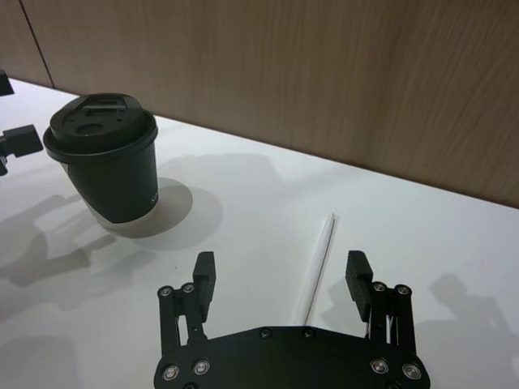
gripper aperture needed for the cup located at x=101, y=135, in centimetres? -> I'd say 8.5 centimetres.
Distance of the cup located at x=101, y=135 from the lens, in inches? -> Depth: 9.5 inches.
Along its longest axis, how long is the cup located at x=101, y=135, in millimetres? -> It's about 120 millimetres long.
